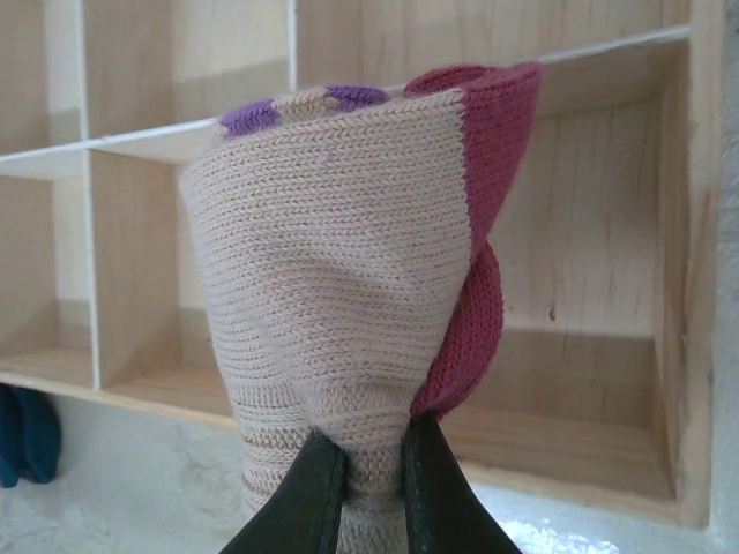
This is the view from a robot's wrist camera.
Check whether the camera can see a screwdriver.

no

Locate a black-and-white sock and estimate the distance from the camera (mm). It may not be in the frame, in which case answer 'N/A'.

N/A

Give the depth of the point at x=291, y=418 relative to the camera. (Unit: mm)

81 mm

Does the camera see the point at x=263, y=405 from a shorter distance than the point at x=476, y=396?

yes

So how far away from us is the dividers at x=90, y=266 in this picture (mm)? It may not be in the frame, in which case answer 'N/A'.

198 mm

